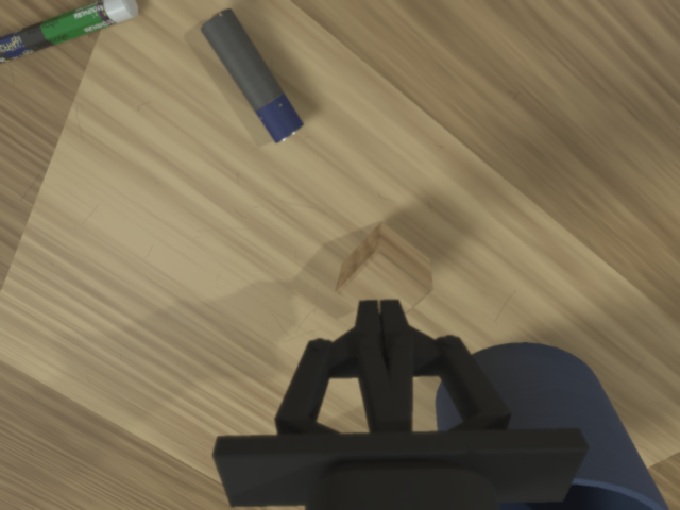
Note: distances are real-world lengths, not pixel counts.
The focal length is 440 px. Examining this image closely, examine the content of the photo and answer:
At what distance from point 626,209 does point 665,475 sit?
6.89 inches

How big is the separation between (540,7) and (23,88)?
0.713ft

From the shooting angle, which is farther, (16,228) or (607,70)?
(16,228)

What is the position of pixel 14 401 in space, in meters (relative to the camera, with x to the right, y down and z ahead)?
(-0.223, 0.100, 0.299)

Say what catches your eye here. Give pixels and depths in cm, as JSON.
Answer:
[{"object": "mug", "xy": [564, 402], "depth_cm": 18.8}, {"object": "cube", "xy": [385, 271], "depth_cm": 18.0}, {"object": "pencil", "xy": [66, 27], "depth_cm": 17.2}, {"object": "battery", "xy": [251, 74], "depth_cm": 16.7}]

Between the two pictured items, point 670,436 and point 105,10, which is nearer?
point 105,10

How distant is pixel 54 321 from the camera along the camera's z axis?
0.849 ft

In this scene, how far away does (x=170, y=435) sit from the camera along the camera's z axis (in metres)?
0.294

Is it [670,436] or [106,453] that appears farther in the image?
[106,453]

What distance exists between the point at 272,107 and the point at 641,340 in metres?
0.205

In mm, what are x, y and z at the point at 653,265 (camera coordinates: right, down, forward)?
(141, 5, 196)

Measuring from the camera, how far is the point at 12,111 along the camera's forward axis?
0.661 feet

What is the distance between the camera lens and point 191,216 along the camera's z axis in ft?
0.703

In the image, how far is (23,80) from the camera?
19.4 cm

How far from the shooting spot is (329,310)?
0.754ft

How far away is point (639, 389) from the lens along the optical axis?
0.228m

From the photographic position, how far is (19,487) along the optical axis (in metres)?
0.349

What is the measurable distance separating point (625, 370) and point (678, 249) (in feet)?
0.227
